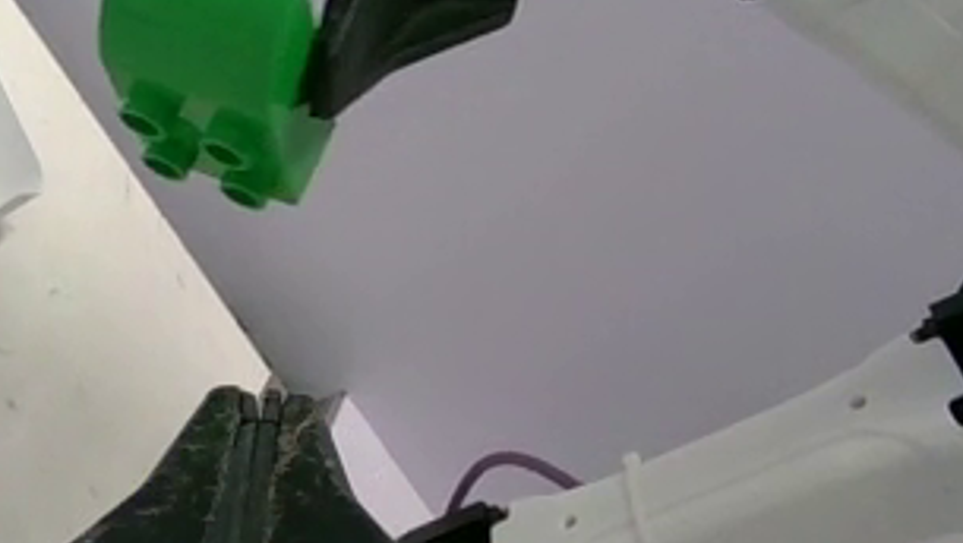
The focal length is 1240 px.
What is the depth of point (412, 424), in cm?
83.7
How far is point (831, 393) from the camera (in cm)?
46.7
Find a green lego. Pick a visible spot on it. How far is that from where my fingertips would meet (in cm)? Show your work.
Where the fingertips would meet: at (263, 420), depth ≈ 14.9 cm
Green lego: at (209, 29), depth ≈ 19.6 cm
Forward = object depth − fingertip depth = 19.6 − 14.9 = 4.7 cm
Right of the fingertips ≈ -1.0 cm
Down from the fingertips ≈ -5.6 cm
Total distance = √(forward² + right² + down²) = √(4.7² + (-1.0)² + (-5.6)²) = 7.4 cm
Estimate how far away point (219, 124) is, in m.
0.21
